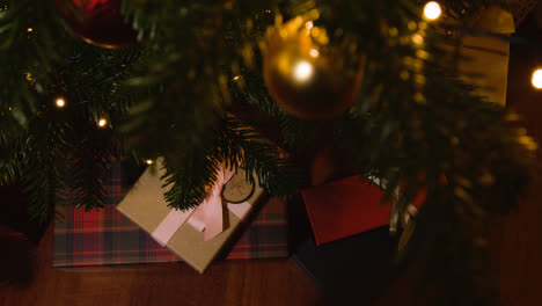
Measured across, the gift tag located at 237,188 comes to 2 inches.
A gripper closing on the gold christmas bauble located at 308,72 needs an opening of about 3 inches.
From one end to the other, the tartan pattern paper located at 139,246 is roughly 14 inches.
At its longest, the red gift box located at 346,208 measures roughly 7 inches.
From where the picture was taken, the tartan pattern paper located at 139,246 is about 28 inches away.
